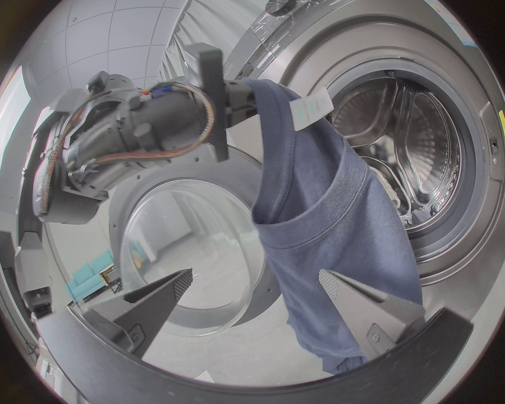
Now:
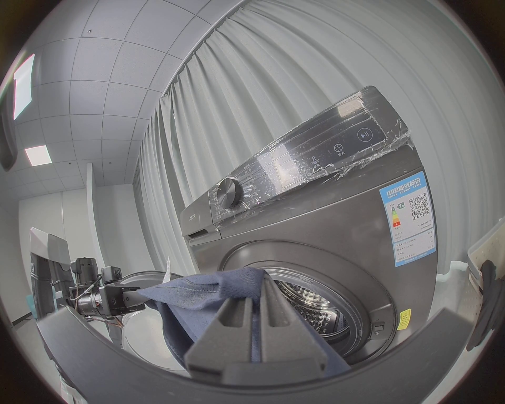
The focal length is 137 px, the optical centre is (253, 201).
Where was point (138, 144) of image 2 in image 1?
hidden
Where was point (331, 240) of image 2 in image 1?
out of view
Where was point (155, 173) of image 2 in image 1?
hidden
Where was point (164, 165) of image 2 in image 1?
hidden
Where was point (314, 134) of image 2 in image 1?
out of view
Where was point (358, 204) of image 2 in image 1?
out of view
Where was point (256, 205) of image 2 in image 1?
out of view
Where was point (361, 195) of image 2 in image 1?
out of view
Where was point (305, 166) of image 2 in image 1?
out of view
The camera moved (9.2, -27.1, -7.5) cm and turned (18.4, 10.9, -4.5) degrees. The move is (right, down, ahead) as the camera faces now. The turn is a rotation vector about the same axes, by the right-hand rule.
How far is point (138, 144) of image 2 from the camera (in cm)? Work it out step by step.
Match in image 1: hidden, so can't triangulate
Depth ≈ 229.8 cm
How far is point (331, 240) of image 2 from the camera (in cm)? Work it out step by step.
Match in image 1: out of view, so can't triangulate
Depth ≈ 17.8 cm
